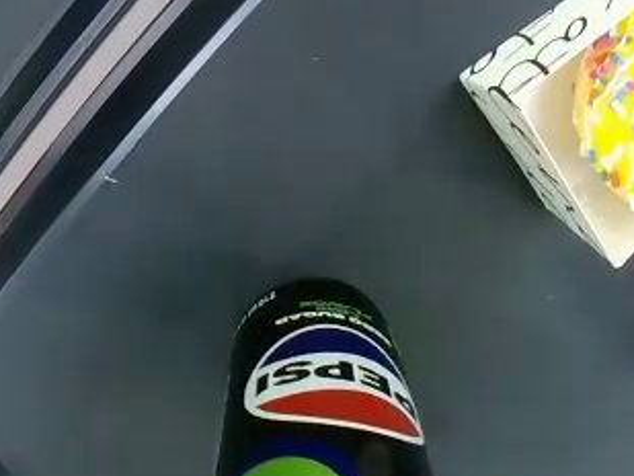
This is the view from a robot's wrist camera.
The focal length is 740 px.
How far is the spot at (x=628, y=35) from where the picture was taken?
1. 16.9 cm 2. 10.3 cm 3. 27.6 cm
1

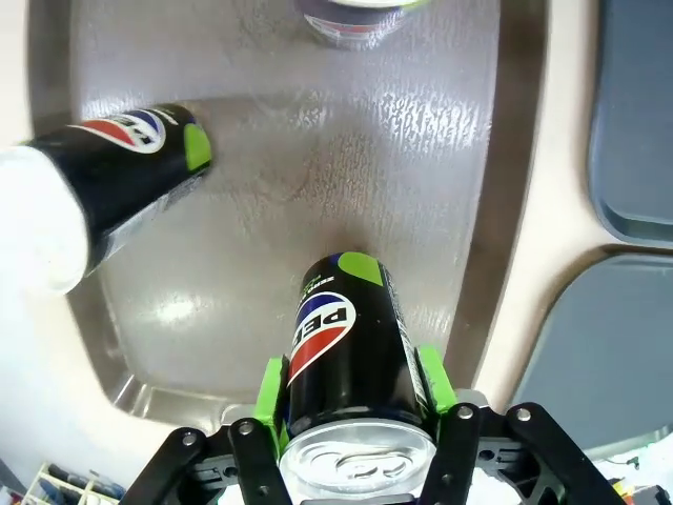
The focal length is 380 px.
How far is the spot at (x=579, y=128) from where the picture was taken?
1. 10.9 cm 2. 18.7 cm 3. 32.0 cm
2

